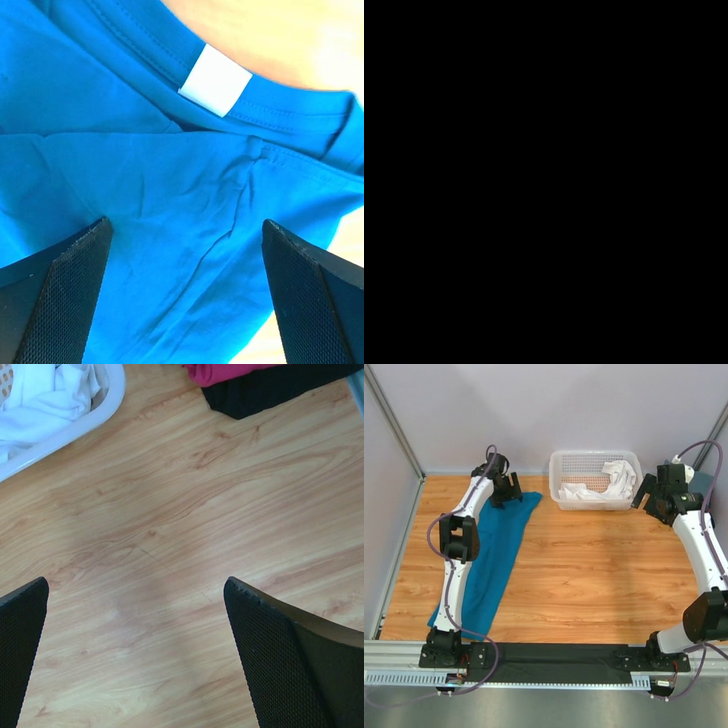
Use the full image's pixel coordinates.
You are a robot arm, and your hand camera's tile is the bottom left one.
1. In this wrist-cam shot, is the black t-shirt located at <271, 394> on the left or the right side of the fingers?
right
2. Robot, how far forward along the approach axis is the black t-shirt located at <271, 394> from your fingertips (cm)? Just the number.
23.7
